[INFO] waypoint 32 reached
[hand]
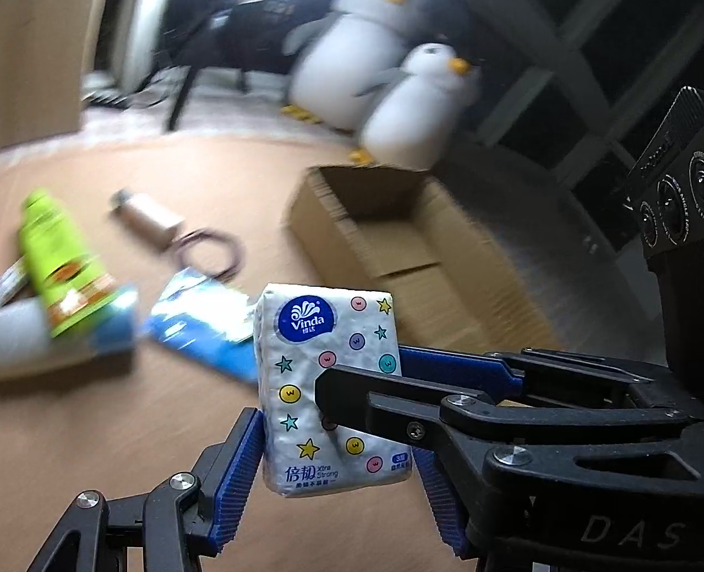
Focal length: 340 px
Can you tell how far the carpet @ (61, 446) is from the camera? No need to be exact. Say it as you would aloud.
one hundred thirty-six millimetres

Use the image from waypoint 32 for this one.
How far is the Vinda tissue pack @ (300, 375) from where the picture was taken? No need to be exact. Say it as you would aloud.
one hundred ten millimetres

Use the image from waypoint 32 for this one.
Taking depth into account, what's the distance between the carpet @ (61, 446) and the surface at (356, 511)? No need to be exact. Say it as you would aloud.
two hundred ten millimetres

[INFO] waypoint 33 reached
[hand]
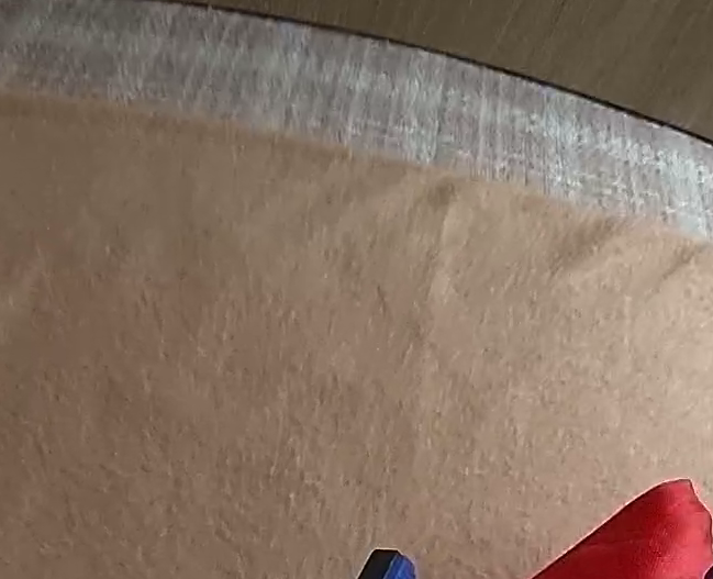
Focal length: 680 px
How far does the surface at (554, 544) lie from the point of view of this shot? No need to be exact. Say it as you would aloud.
one hundred fifty-nine millimetres

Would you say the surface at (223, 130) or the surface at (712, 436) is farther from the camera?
the surface at (223, 130)

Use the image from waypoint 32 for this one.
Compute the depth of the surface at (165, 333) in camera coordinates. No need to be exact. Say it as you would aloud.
two hundred fifteen millimetres

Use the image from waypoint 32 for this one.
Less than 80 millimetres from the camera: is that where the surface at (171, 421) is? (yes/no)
no

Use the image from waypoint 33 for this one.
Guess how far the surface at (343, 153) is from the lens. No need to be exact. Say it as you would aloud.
two hundred eleven millimetres

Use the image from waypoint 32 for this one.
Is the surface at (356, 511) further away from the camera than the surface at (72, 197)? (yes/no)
no

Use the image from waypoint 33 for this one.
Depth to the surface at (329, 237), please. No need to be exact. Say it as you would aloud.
one hundred ninety-six millimetres

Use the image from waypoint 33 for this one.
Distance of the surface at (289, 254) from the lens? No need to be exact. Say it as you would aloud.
one hundred ninety-one millimetres

